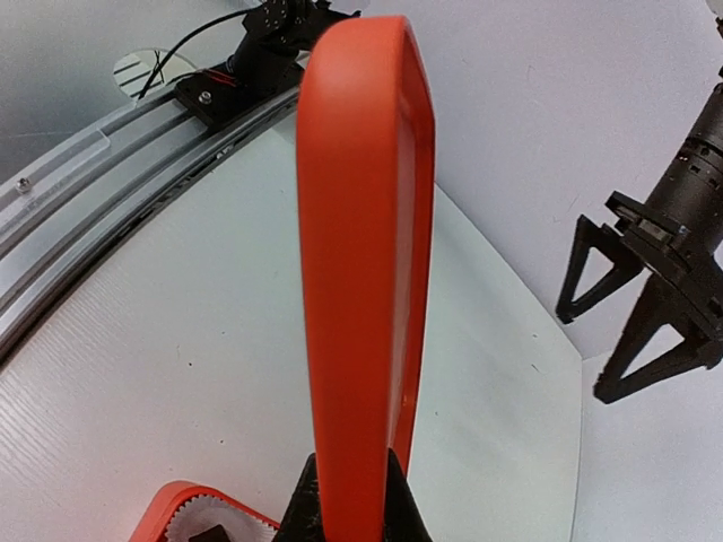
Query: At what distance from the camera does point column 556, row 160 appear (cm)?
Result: 51.3 centimeters
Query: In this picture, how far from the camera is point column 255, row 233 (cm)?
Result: 34.5 centimeters
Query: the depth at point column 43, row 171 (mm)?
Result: 223 millimeters
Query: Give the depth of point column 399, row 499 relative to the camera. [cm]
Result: 7.7 centimeters
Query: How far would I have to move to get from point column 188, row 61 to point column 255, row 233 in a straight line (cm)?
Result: 22.9 centimeters
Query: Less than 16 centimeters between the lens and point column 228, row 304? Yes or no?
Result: no
